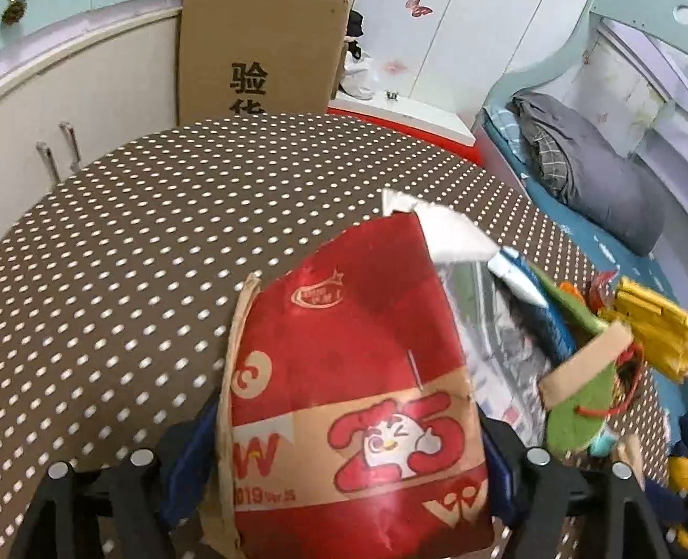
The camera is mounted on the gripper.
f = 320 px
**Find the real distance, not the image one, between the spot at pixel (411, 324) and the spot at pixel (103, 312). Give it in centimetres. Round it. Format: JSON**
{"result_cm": 14}

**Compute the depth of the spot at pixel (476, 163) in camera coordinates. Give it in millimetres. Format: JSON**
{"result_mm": 1301}

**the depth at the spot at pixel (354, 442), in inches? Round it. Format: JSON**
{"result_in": 3}

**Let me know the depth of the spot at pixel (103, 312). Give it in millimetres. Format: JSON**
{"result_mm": 125}

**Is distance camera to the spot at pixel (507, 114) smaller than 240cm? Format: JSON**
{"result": true}

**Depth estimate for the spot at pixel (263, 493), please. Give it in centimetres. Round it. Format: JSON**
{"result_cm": 7}

